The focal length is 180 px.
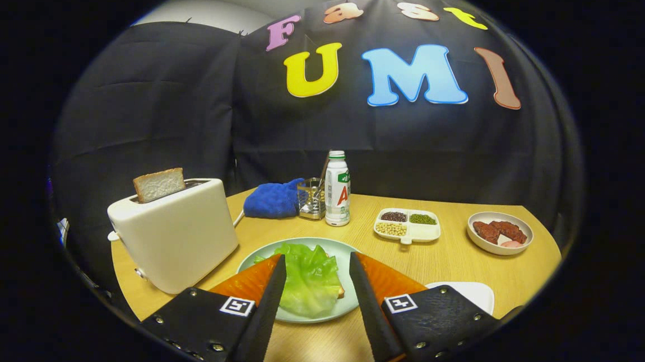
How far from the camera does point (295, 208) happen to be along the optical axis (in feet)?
1.664

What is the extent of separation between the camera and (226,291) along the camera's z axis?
2.94 inches

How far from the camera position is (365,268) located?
0.369 ft

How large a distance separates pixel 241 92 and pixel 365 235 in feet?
3.592

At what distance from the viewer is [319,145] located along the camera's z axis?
2.414ft

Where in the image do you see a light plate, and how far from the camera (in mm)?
(341, 249), 292 mm

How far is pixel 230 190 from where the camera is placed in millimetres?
1092

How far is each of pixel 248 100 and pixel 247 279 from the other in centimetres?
107.4

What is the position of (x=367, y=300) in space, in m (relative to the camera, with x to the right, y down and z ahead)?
(0.025, 0.074, 0.077)

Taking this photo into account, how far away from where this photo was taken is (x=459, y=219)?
1.295 ft

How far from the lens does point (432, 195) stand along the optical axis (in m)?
0.554

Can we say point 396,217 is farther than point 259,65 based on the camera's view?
No

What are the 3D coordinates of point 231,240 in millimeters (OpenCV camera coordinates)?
(-176, 132, 308)

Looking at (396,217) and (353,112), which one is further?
(353,112)

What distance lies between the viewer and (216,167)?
97.9 cm

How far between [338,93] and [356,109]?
11.4 cm

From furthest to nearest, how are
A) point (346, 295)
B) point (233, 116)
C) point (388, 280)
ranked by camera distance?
point (233, 116), point (346, 295), point (388, 280)

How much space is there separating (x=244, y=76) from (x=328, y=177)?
1005 mm
